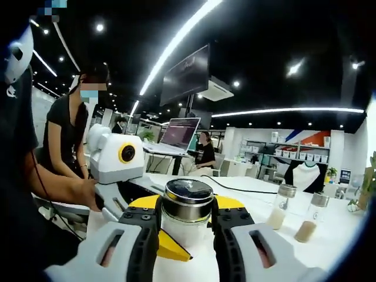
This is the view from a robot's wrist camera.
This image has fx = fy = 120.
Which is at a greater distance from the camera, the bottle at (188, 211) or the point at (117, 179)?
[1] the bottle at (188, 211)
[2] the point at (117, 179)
[2]
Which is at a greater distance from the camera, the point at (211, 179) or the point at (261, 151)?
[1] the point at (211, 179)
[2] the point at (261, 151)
[2]
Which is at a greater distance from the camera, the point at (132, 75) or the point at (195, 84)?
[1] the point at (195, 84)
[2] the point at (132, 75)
[2]
